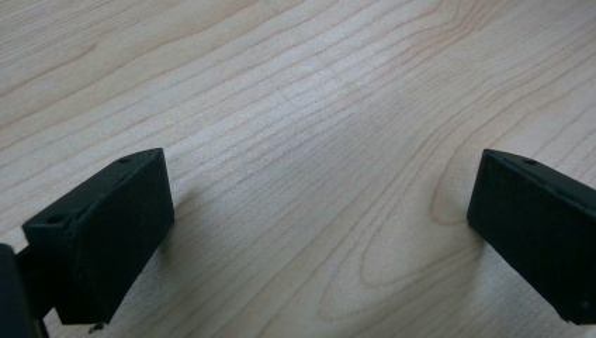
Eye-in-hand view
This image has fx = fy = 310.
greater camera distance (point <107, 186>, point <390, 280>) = point <390, 280>
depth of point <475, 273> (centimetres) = 8.9
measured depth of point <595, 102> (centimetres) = 11.2
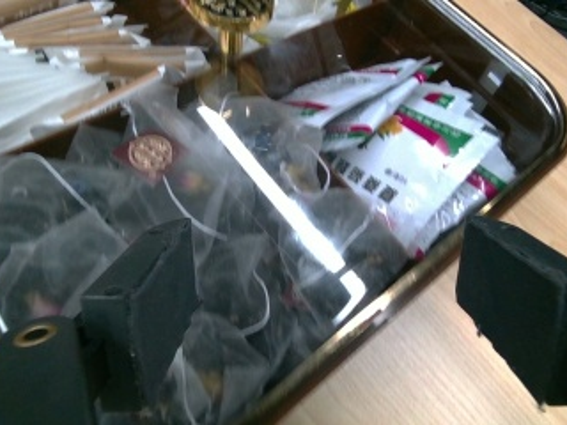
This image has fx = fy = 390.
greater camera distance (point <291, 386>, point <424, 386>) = point <424, 386>
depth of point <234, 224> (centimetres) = 13.6
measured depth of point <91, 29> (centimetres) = 19.1
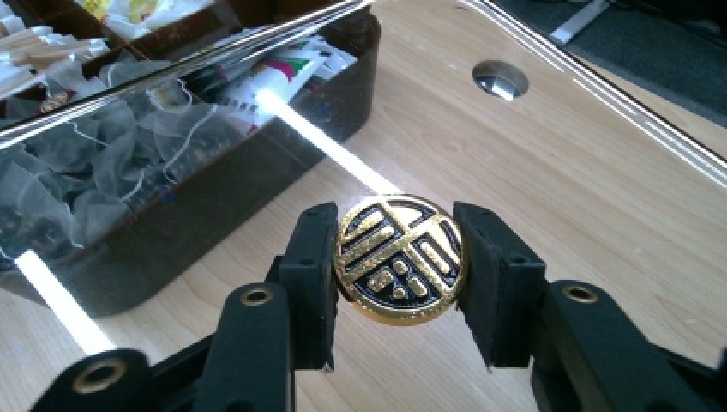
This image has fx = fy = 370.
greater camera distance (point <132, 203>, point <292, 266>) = point <132, 203>
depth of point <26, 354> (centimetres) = 18.5
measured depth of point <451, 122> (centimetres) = 29.1
